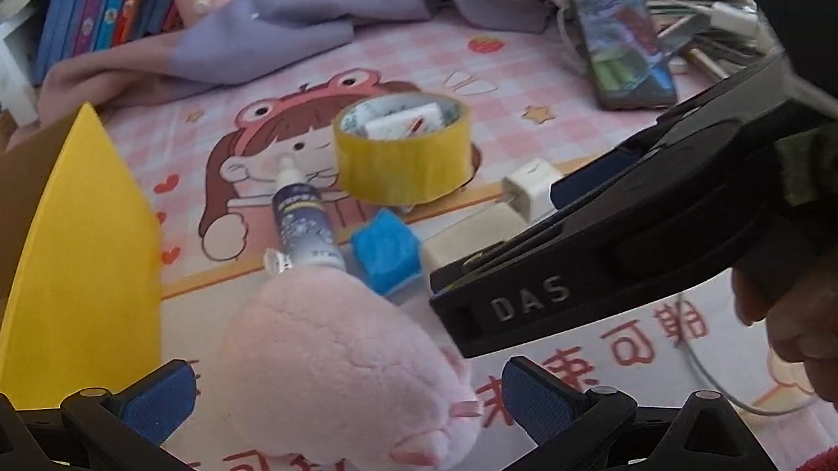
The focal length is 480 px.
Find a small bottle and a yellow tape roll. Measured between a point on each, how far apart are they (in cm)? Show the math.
Small bottle: at (301, 217), depth ~ 26.8 cm
Yellow tape roll: at (418, 168), depth ~ 26.9 cm
Difference across the image ~ 7.2 cm
Depth difference = 26.9 - 26.8 = 0.1 cm
Straight-line distance = sqrt(difference across the image**2 + depth difference**2) = sqrt(7.2**2 + 0.1**2) = 7.2 cm
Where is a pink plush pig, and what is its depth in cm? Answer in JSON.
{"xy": [325, 373], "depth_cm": 15.8}
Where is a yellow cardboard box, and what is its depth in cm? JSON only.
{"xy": [21, 286], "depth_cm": 14.9}
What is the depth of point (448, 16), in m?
0.500
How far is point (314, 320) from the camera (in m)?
0.168
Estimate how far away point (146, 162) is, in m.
0.418
